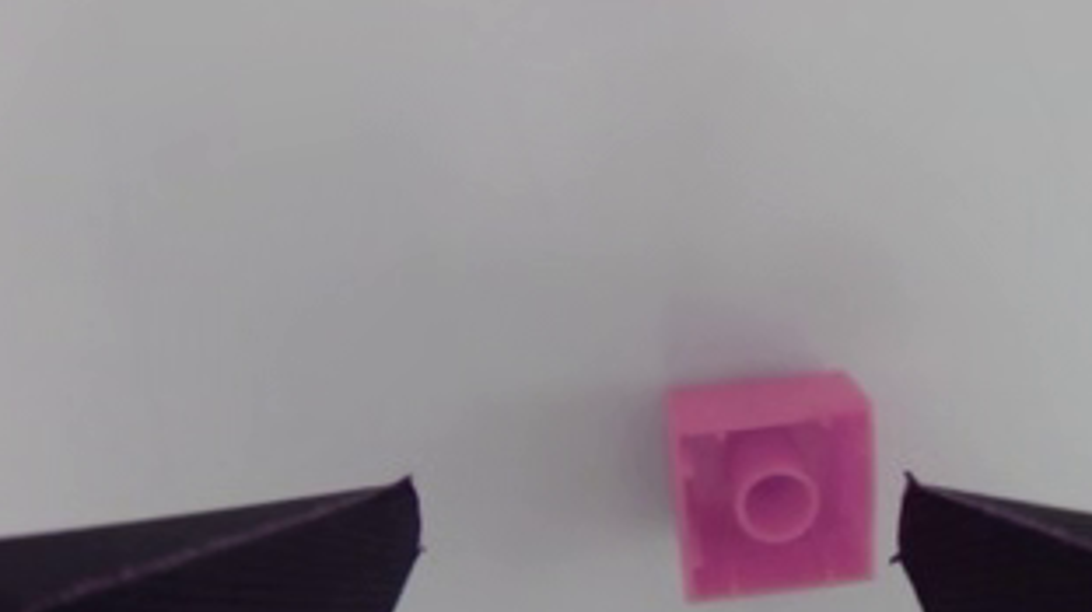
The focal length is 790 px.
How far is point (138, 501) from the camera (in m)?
0.142
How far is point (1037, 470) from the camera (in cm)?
14.1
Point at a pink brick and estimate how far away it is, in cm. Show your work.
Position in the image: (771, 438)
Endpoints: (673, 496), (872, 476)
Span in pixels = sqrt((872 - 673)^2 + (496 - 476)^2) = 200 px
Actual span: about 3.1 cm
Distance = focal length * actual span / span in pixels = 790 * 3.1 / 200 = 12.2 cm
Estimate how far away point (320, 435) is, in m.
0.139
